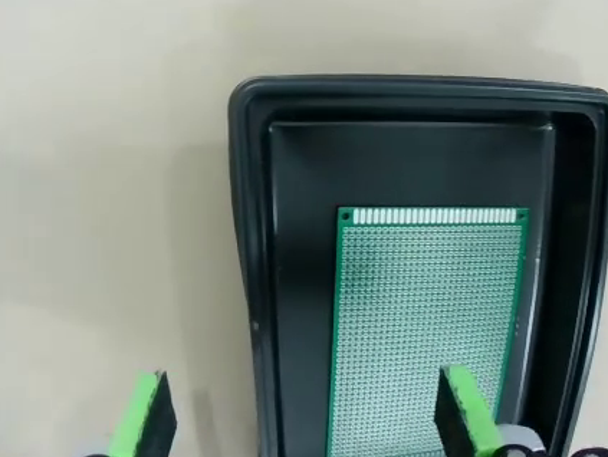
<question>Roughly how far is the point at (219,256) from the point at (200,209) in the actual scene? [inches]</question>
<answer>0.7 in.</answer>
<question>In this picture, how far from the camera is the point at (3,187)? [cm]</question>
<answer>16.7 cm.</answer>
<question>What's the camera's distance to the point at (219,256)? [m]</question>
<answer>0.186 m.</answer>
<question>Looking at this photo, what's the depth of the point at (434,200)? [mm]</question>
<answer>192 mm.</answer>
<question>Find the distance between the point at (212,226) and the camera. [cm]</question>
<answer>18.3 cm.</answer>
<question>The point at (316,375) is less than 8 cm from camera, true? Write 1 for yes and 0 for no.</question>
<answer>0</answer>
